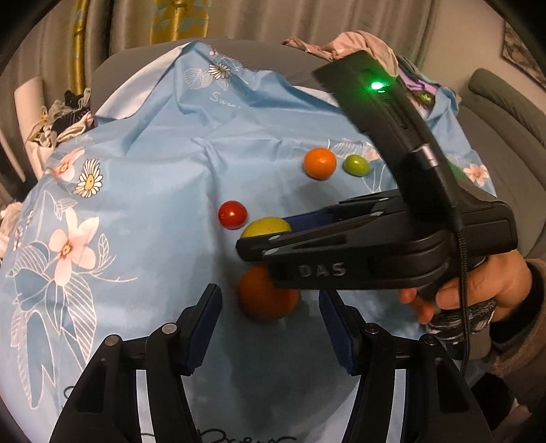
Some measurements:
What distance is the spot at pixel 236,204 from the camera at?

7.7 in, roughly.

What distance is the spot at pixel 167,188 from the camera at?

7.9 in, roughly.

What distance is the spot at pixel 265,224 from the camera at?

6.8 in, roughly.

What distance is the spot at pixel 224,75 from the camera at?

15.9 in, roughly.

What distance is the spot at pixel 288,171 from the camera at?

11.2 in, roughly.

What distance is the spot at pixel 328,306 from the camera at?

3.9 in, roughly.

